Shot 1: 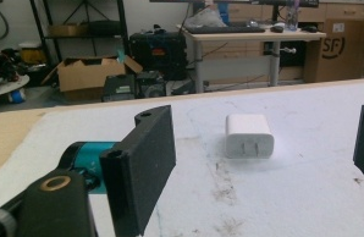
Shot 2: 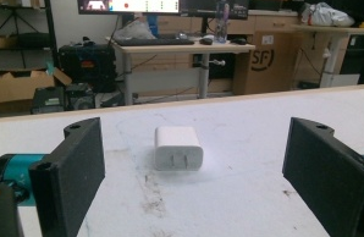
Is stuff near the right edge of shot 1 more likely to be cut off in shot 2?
no
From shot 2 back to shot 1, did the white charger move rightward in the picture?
yes
